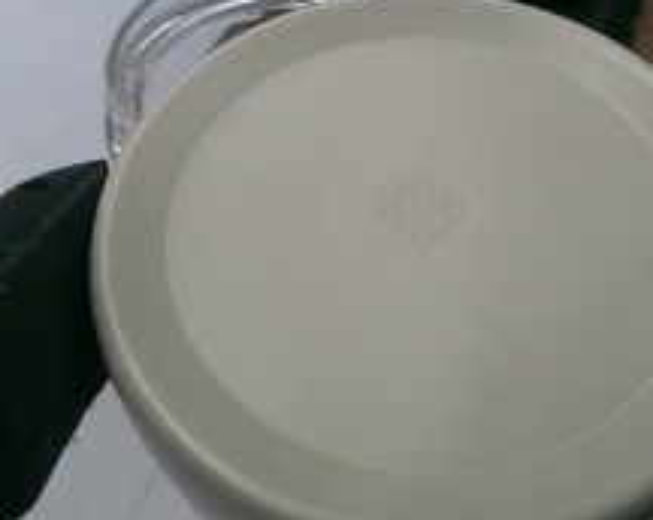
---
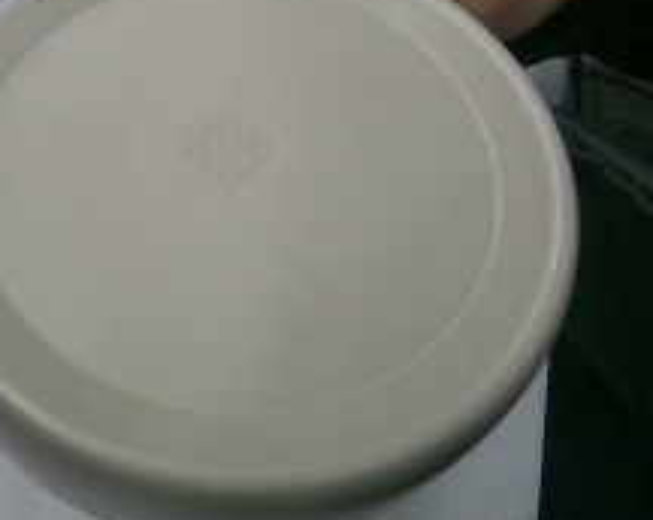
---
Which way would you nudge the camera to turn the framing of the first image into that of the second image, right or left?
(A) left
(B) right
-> B
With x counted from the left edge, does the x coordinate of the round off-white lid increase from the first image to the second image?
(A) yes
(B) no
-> B
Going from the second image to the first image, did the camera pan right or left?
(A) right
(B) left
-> B
